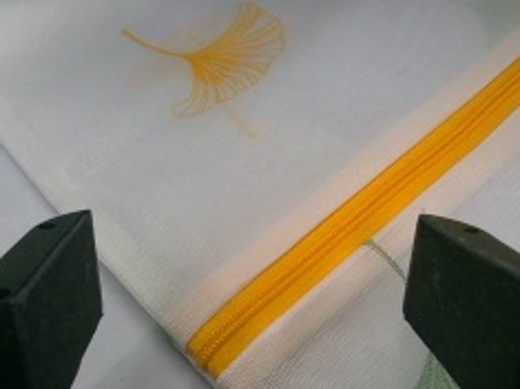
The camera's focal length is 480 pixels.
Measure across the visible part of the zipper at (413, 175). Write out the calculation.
True span ≈ 1.3 cm
Endpoints: (398, 158), (426, 189)
Span in the image = √((426 − 398)² + (189 − 158)²) = 42 px
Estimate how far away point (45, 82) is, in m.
0.176
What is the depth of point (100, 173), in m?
0.154
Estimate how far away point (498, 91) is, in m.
0.151
